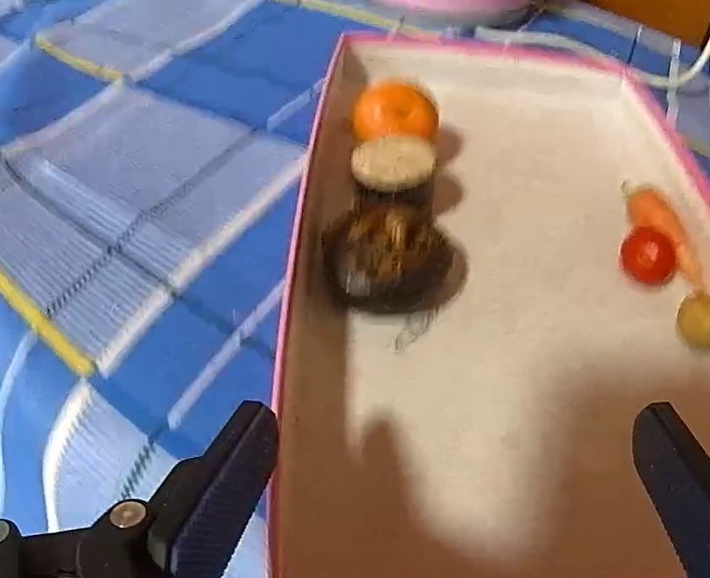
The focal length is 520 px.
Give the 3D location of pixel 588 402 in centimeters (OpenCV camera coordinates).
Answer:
(8.3, 4.2, 17.0)

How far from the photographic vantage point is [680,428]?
0.088 metres

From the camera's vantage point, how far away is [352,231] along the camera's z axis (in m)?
0.187

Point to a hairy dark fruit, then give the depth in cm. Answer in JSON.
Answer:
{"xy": [388, 262], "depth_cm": 18.0}

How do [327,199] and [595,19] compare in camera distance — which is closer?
[327,199]

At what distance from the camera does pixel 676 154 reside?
0.230 m

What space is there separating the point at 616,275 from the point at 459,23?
0.822 ft

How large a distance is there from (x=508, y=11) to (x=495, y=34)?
0.030 m

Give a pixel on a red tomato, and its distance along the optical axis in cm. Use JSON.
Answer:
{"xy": [647, 255], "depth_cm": 19.1}

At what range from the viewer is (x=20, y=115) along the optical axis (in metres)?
0.291

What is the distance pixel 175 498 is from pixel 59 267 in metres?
0.170

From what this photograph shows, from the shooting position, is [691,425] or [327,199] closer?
[691,425]

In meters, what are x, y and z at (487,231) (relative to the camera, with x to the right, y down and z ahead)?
(0.058, -0.025, 0.223)

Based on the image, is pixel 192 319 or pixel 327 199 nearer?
pixel 192 319

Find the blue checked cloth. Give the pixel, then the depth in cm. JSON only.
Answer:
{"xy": [63, 182], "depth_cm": 24.8}

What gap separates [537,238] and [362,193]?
3.18 inches

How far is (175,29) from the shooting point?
37.0 cm

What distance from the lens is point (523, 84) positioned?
294 millimetres

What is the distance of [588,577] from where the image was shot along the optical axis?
132 mm

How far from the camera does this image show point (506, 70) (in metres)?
0.291
